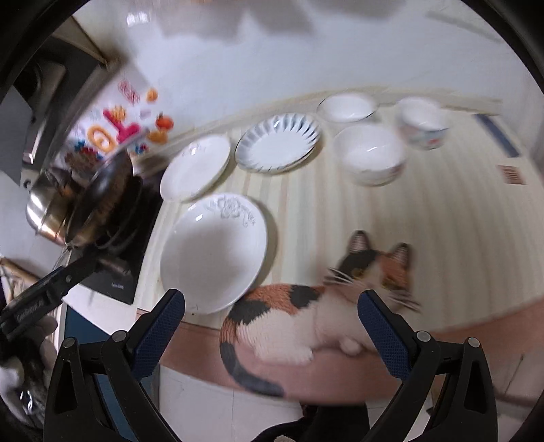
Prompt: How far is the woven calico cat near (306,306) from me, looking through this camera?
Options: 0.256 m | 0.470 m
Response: 0.256 m

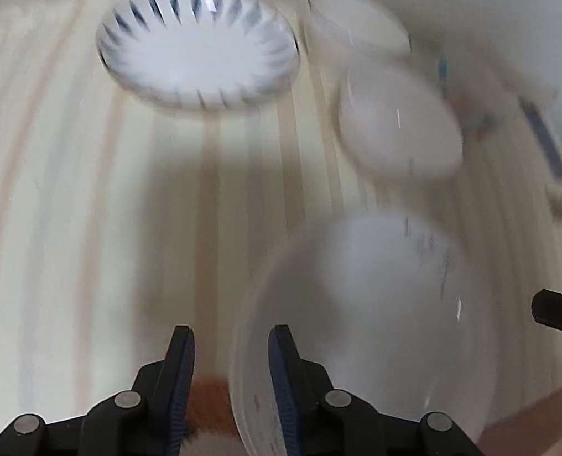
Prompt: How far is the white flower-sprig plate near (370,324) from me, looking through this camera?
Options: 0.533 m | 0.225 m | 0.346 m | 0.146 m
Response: 0.225 m

